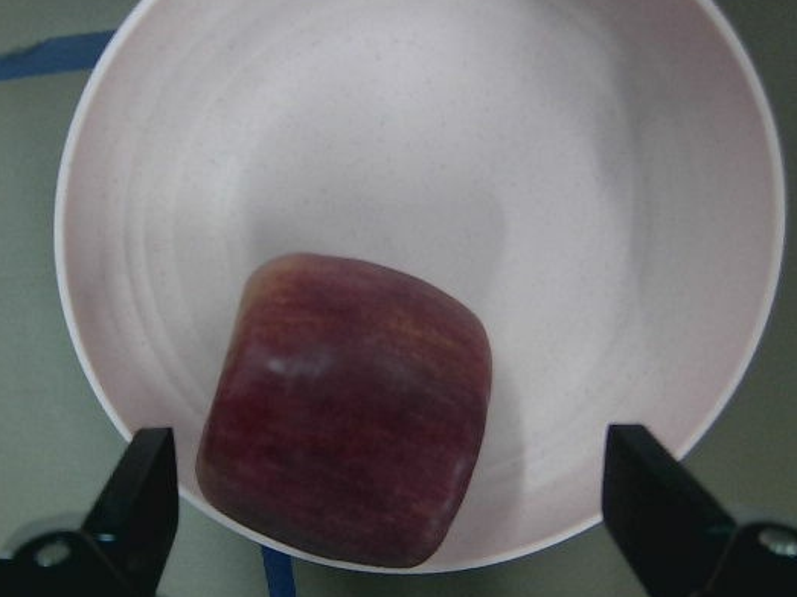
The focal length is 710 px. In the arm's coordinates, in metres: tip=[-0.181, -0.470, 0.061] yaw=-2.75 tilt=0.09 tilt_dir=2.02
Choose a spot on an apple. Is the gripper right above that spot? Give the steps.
Apple: at (343, 434)
Spot straight below the gripper: (388, 443)
Error right in the picture ~ -0.010 m
Error up in the picture ~ 0.007 m
Picture right, in the arm's axes = (cos(yaw), sin(yaw)) = (cos(-2.75), sin(-2.75)) = (-0.924, -0.382)
Picture up, in the arm's axes = (-sin(yaw), cos(yaw)) = (0.382, -0.924)
Move = error right * picture right + error up * picture up = -0.010 * (-0.924, -0.382) + 0.007 * (0.382, -0.924) = (0.012, -0.003) m
New position = tip + move = (-0.181, -0.470) + (0.012, -0.003) = (-0.169, -0.473) m
Length of the move = sqrt(0.012**2 + (-0.003)**2) = 0.012 m
Lined up (within 0.02 m)? 0.012 < 0.02, so yes
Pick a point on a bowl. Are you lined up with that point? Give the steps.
Bowl: at (499, 105)
Spot straight below the gripper: (388, 443)
Error right in the picture ~ 0.035 m
Error up in the picture ~ 0.068 m
Picture right, in the arm's axes = (cos(yaw), sin(yaw)) = (cos(-2.75), sin(-2.75)) = (-0.924, -0.382)
Picture up, in the arm's axes = (-sin(yaw), cos(yaw)) = (0.382, -0.924)
Move = error right * picture right + error up * picture up = 0.035 * (-0.924, -0.382) + 0.068 * (0.382, -0.924) = (-0.006, -0.076) m
New position = tip + move = (-0.181, -0.470) + (-0.006, -0.076) = (-0.187, -0.546) m
Length of the move = sqrt((-0.006)**2 + (-0.076)**2) = 0.076 m
Lined up (within 0.02 m)? 0.076 >= 0.02, so no
